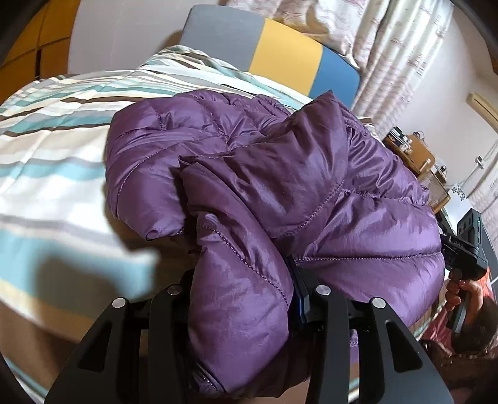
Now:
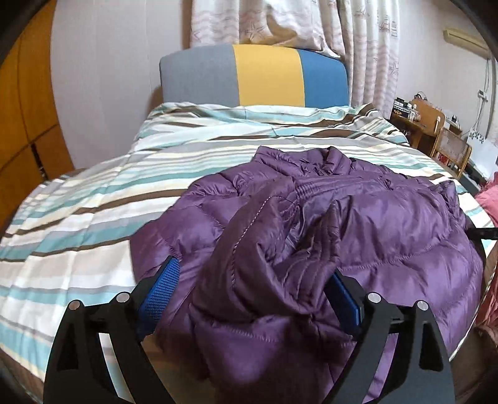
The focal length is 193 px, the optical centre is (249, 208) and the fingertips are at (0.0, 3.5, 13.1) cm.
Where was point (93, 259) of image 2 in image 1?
[65, 136]
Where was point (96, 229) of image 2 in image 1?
[79, 115]
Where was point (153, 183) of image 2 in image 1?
[151, 93]
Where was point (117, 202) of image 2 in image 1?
[110, 98]
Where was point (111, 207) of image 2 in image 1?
[102, 101]
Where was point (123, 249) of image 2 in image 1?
[101, 131]
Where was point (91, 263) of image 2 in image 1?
[61, 140]
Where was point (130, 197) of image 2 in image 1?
[125, 97]
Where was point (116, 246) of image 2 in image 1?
[94, 128]
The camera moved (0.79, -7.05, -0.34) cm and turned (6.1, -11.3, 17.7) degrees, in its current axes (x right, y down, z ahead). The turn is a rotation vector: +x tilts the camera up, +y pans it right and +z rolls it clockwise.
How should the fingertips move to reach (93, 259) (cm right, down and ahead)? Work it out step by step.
Same point in image 1: (65, 136)
Lens distortion: too large to triangulate
Depth ~ 18.9 cm
Right of the camera ~ -21.0 cm
Down from the camera ~ 6.8 cm
Offset = (right, down, depth) - fingertips = (-21.0, 6.8, 18.9) - (0.0, 3.5, 13.1) = (-21.0, 3.3, 5.8) cm
Between the fingers? no
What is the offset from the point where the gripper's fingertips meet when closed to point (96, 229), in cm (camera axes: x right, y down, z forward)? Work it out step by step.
Same point in image 1: (79, 115)
Lens distortion: too large to triangulate
Depth ~ 22.6 cm
Right of the camera ~ -23.6 cm
Down from the camera ~ 3.3 cm
Offset = (right, down, depth) - fingertips = (-23.6, 3.3, 22.6) - (0.0, 3.5, 13.1) = (-23.6, -0.2, 9.5) cm
Between the fingers? no
